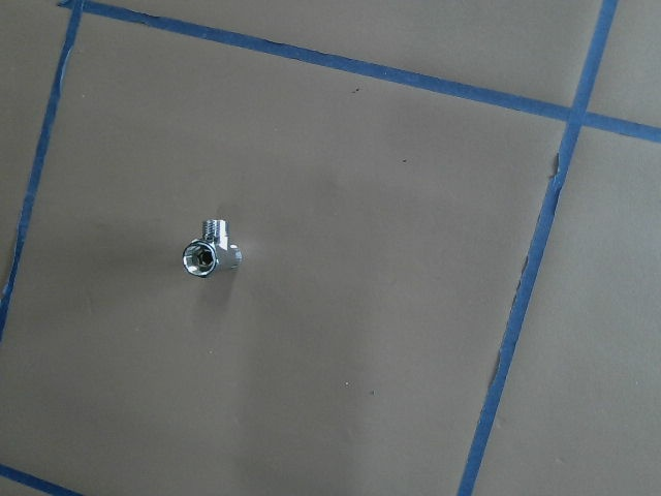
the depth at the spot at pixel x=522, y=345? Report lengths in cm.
Approximately 35.1 centimetres.
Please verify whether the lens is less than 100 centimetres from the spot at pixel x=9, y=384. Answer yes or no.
yes
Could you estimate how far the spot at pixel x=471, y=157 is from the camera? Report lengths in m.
I'd estimate 0.353 metres.
